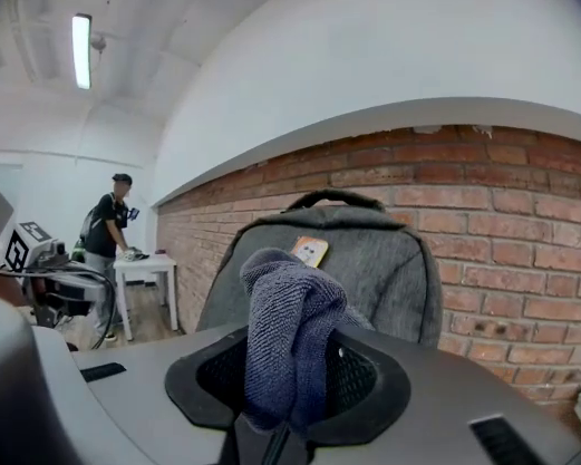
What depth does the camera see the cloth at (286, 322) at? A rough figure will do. That's 7 cm.
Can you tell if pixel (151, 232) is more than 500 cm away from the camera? nope
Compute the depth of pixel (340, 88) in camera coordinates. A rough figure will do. 32 cm or so.
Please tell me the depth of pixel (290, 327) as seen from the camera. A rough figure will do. That's 7 cm.
